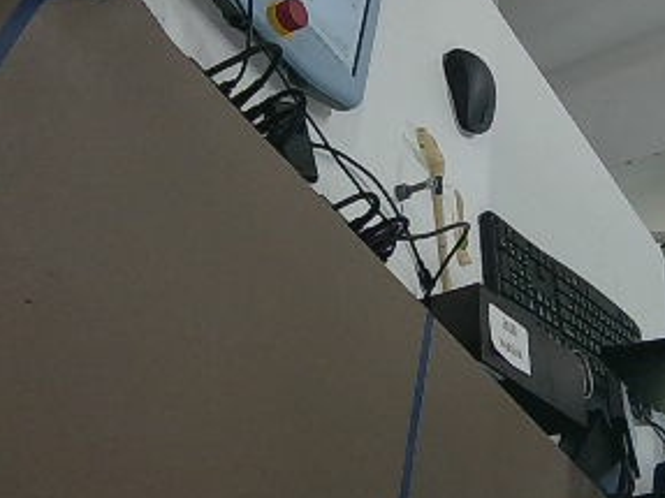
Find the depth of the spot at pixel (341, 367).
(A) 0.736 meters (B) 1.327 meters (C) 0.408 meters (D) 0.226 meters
A
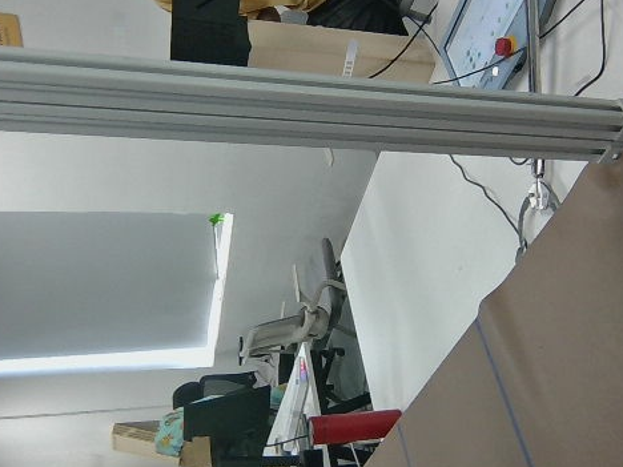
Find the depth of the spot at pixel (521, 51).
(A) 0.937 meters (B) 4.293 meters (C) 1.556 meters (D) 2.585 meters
A
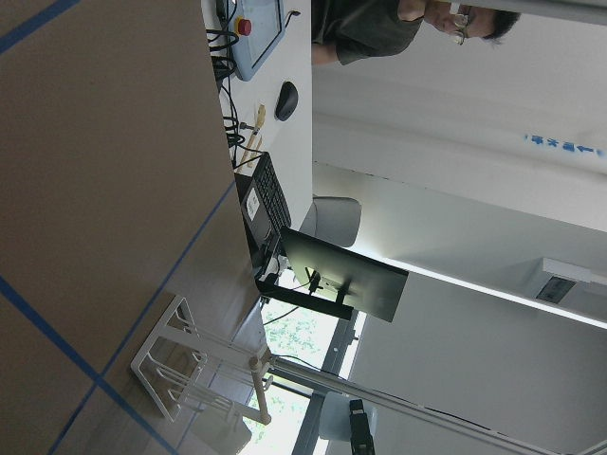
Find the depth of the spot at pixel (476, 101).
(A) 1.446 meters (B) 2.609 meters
B
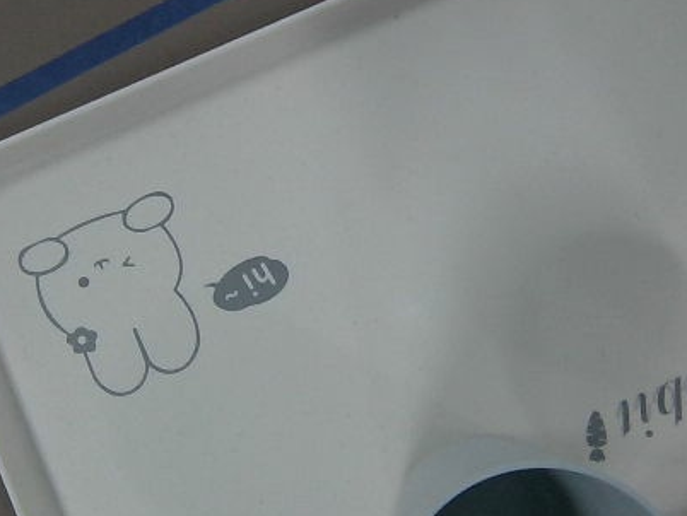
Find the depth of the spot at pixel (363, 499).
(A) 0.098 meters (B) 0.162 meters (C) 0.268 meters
C
